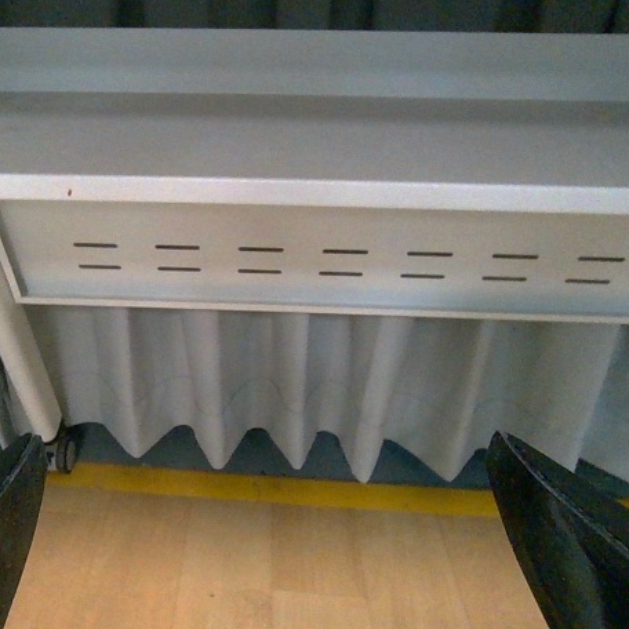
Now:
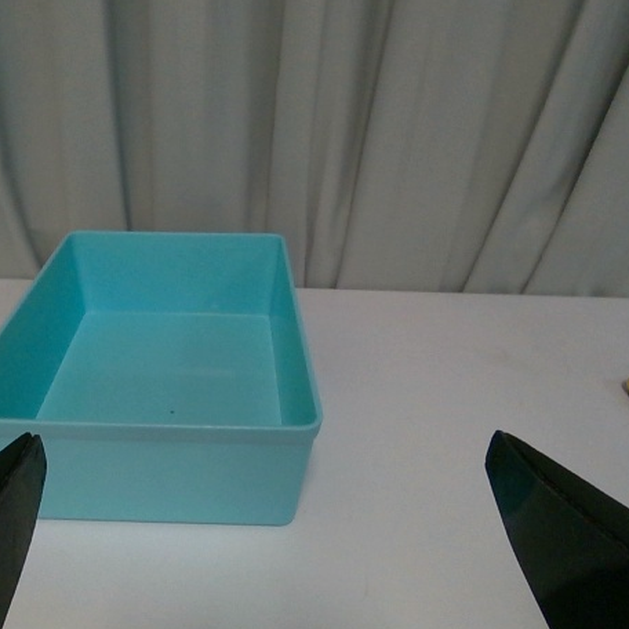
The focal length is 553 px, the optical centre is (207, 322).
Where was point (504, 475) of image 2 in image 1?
on the gripper
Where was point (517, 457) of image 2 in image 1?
on the gripper
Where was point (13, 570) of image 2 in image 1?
on the gripper
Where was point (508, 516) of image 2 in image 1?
on the gripper
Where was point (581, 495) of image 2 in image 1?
on the gripper
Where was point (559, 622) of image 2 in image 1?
on the gripper
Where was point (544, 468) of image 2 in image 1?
on the gripper
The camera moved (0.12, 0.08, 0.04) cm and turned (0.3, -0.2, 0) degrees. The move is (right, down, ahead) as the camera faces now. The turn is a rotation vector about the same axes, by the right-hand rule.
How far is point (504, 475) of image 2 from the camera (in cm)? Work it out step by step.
Same point in image 1: it moves with the camera, so can't triangulate
Depth by eye ≈ 9.6 cm
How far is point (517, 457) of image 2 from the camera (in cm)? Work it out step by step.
Same point in image 1: it moves with the camera, so can't triangulate
Depth by eye ≈ 9.2 cm
